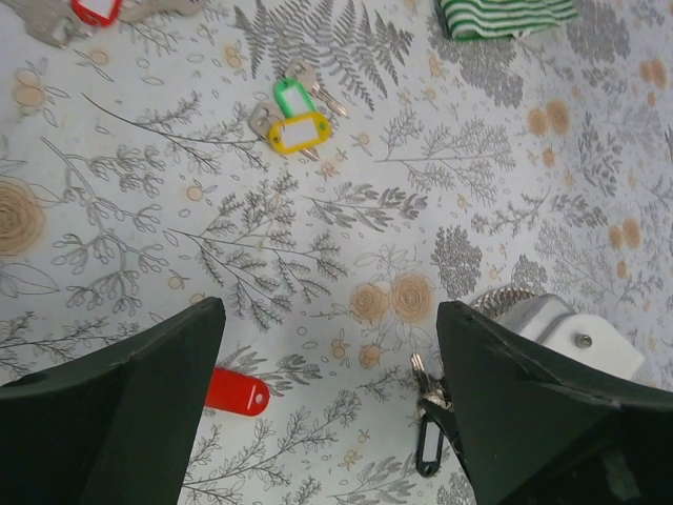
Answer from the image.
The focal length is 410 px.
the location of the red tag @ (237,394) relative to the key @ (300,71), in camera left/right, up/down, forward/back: 0.033 meters to the left, 0.213 meters down and 0.048 meters back
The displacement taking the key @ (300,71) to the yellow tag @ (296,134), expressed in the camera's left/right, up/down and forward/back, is 0.002 meters to the left, 0.049 meters down and 0.013 meters back.
